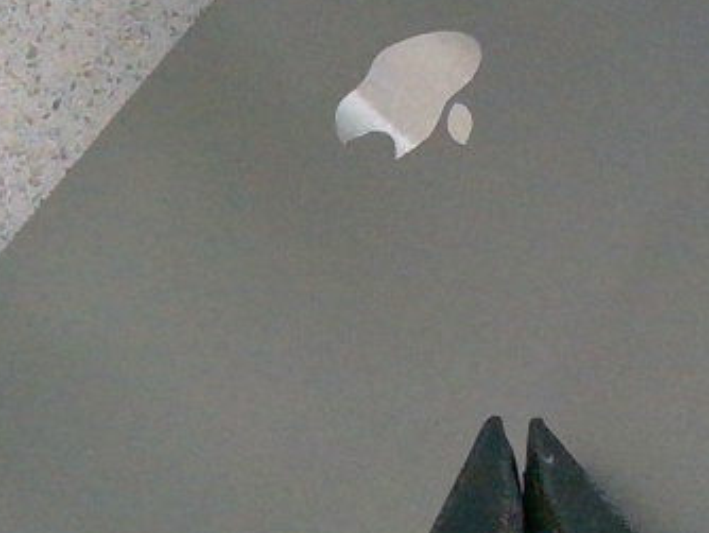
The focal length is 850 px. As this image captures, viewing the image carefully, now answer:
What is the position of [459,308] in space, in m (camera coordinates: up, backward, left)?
(-0.006, -0.129, -0.016)

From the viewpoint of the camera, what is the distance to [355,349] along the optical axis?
14.0 centimetres

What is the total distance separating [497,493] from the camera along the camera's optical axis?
8.1 centimetres

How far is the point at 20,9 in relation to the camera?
0.27 metres

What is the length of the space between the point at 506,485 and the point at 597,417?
3.3 centimetres

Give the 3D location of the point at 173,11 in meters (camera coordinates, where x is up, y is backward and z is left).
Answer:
(0.076, -0.260, 0.054)

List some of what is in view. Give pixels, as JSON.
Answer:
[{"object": "apple logo", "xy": [414, 92]}, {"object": "lid", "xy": [595, 215]}]

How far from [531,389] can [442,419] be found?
15 mm

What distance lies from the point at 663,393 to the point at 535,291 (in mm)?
23

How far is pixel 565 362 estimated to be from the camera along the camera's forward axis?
11.5 centimetres

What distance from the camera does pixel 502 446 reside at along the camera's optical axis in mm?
88

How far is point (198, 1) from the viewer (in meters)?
0.26

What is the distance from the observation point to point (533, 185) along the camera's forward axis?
0.13 m

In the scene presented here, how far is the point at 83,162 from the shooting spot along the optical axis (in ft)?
0.79
